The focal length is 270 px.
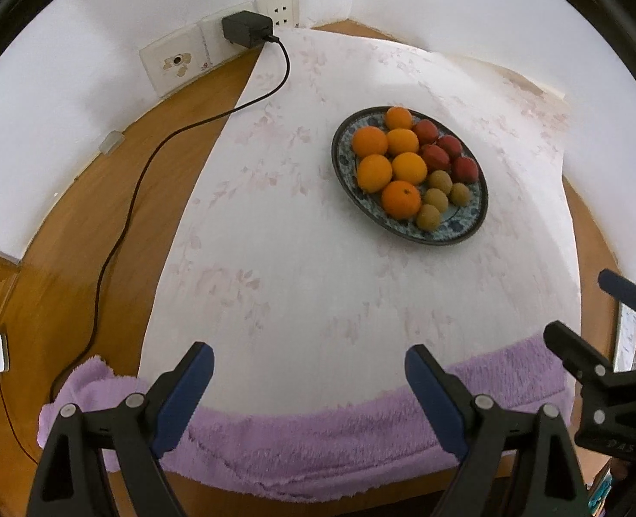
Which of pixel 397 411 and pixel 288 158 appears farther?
pixel 288 158

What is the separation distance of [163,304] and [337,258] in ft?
0.529

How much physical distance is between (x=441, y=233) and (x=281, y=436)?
8.85 inches

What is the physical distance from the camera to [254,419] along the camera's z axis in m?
0.176

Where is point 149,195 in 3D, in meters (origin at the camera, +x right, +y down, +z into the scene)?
(-0.180, -0.071, 0.238)

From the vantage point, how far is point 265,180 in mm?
247

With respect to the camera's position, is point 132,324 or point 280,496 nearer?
point 280,496

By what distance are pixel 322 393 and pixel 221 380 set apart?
84 mm

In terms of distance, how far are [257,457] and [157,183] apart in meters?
0.283

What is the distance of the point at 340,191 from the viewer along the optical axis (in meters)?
0.247

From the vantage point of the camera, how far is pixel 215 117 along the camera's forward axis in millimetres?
257

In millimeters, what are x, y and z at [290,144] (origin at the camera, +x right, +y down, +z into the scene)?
(-29, -122, 262)

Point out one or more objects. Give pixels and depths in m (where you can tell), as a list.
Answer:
- blue patterned plate [469, 233]: 0.225 m
- purple fluffy towel [319, 436]: 0.169 m
- black charger [245, 28]

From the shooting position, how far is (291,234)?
0.231 metres

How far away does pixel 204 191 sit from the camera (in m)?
0.240

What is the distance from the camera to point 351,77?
0.302 m

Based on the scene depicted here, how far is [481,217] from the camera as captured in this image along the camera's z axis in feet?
0.764

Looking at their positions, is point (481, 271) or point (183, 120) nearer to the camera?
point (481, 271)
